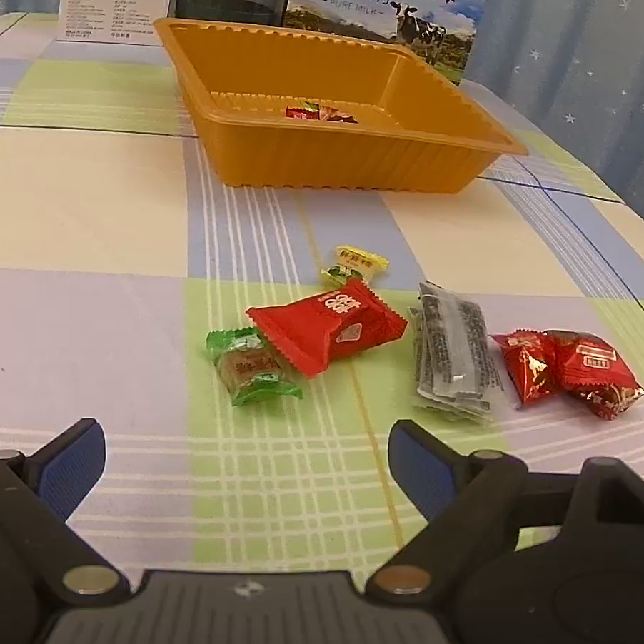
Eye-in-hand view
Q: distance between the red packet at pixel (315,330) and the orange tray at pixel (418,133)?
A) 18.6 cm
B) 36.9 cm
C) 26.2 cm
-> A
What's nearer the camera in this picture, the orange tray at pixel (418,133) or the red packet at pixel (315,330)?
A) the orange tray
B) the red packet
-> B
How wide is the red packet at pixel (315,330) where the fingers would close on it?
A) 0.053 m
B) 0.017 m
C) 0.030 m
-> C
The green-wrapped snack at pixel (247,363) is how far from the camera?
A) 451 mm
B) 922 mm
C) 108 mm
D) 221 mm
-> D
